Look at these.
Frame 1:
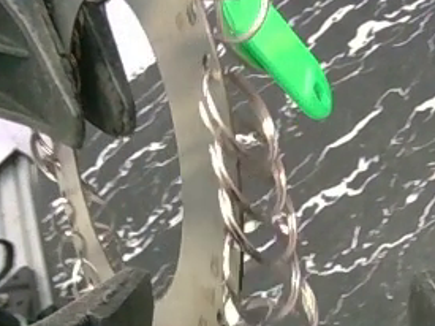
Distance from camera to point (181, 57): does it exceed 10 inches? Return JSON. {"value": false}
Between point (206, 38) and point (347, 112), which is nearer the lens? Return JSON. {"value": "point (206, 38)"}
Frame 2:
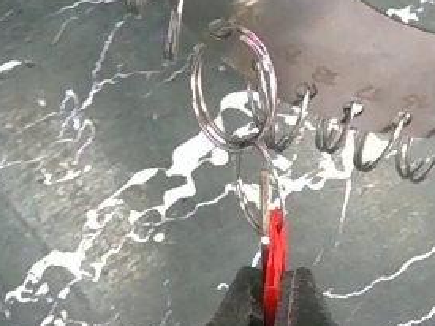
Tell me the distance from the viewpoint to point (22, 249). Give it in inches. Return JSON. {"value_in": 11.7}
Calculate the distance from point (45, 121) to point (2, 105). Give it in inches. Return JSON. {"value_in": 0.7}
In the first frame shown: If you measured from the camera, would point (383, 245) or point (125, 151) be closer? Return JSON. {"value": "point (383, 245)"}
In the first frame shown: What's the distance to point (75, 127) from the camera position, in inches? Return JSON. {"value_in": 8.6}
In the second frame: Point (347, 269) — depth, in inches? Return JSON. {"value_in": 11.9}
